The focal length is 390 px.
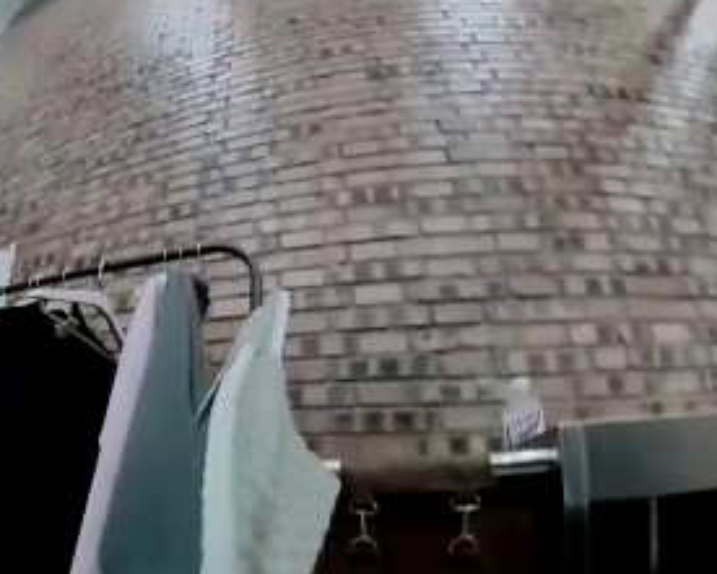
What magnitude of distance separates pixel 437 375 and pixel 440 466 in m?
0.519

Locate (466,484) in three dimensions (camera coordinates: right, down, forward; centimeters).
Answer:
(11.8, 19.0, 37.3)

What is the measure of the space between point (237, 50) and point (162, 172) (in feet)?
2.323

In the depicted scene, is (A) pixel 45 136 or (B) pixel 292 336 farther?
(A) pixel 45 136

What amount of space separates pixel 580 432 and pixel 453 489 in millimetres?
144

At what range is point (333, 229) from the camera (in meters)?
1.089

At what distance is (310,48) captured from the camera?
1.520 metres

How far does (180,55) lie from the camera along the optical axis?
1620mm

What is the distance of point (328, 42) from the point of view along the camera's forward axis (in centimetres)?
152.7

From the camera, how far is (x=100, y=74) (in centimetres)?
167.1

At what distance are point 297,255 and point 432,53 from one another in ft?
3.188

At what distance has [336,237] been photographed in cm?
107.7

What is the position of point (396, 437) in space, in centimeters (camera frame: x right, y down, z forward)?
(9.2, 31.9, 82.8)

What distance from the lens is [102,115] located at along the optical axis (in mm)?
1481

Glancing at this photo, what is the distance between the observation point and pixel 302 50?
1.516 m

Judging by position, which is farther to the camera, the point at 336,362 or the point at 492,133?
the point at 492,133

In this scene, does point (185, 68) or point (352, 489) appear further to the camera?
point (185, 68)

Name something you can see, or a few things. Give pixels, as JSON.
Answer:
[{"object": "slipper", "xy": [227, 507]}]
